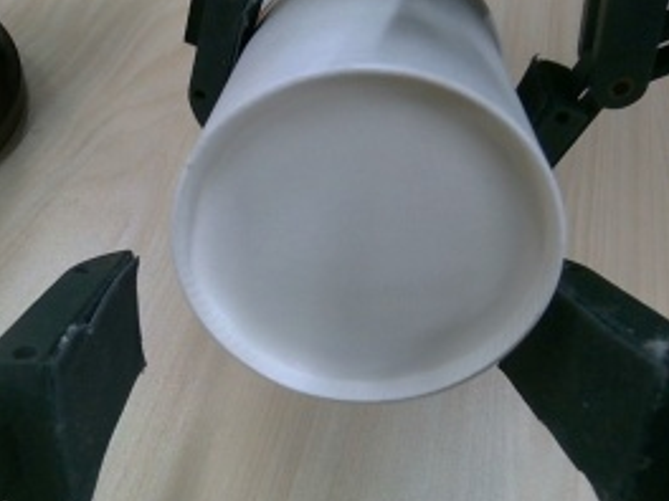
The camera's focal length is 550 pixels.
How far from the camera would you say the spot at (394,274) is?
0.08 meters
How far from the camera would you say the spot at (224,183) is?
0.07 meters
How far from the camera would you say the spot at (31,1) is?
0.22 meters
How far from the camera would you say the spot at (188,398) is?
0.16 meters
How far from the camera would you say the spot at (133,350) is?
0.09 meters
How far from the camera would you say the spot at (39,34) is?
0.22 meters
